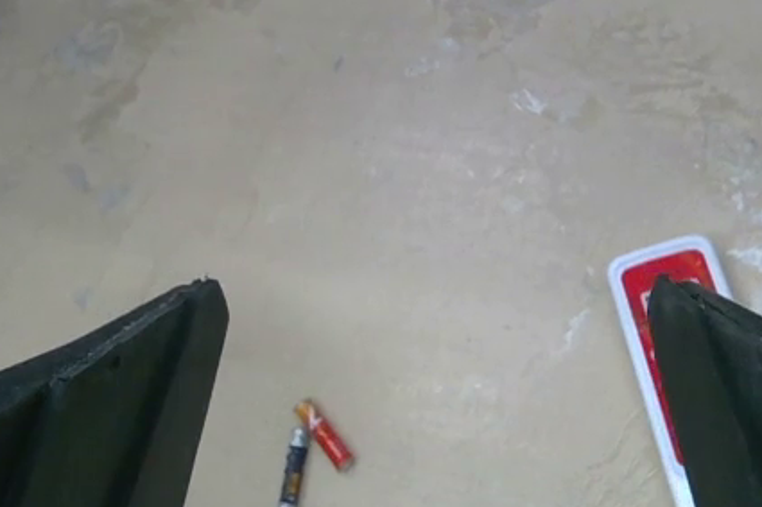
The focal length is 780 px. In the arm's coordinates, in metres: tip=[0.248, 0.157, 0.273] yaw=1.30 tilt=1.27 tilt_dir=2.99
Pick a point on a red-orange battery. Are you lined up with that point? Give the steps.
Red-orange battery: at (307, 411)
Where the gripper would land if lowered vertically: (640, 408)
Gap right in the picture: about -0.176 m
Gap up in the picture: about 0.004 m
Picture right, in the arm's axes = (cos(yaw), sin(yaw)) = (cos(1.30), sin(1.30)) = (0.267, 0.964)
Picture up, in the arm's axes = (-sin(yaw), cos(yaw)) = (-0.964, 0.267)
Move = gap right * picture right + gap up * picture up = -0.176 * (0.267, 0.964) + 0.004 * (-0.964, 0.267) = (-0.051, -0.169) m
New position = tip + move = (0.248, 0.157) + (-0.051, -0.169) = (0.197, -0.012) m
Length of the move = sqrt((-0.051)^2 + (-0.169)^2) = 0.177 m
Lined up (within 0.02 m)? 0.177 >= 0.02, so no
